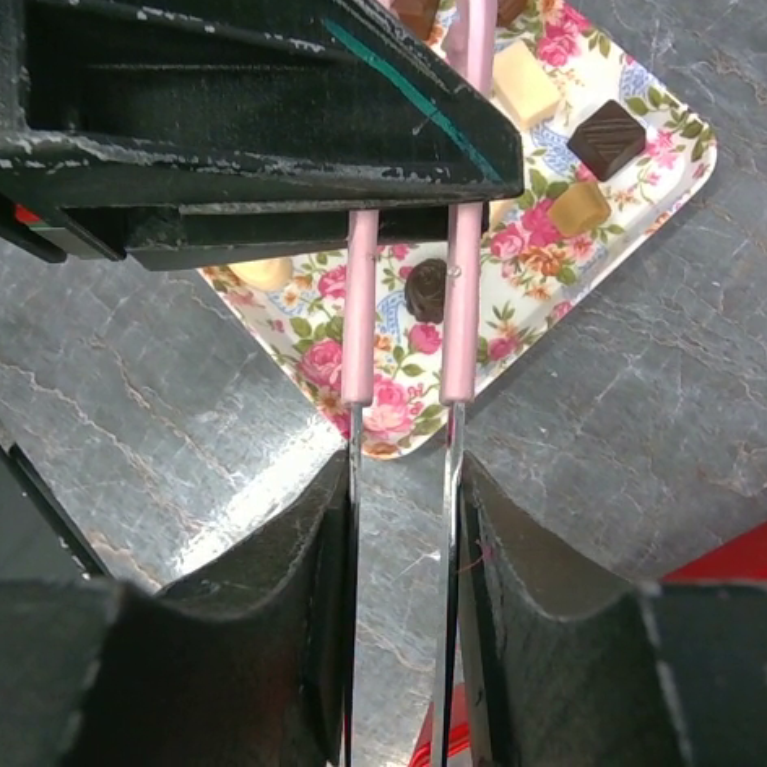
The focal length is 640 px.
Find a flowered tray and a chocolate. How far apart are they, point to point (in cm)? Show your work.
Flowered tray: pixel (537, 272), depth: about 29.2 cm
Chocolate: pixel (608, 140), depth: about 28.4 cm
Gap across the image: about 6.6 cm
Depth gap = 29.2 - 28.4 = 0.8 cm
Total distance = sqrt(gap across the image^2 + depth gap^2) = sqrt(6.6^2 + 0.8^2) = 6.6 cm
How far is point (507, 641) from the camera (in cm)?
6.5
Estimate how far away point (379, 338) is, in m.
0.298
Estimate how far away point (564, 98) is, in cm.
30.2
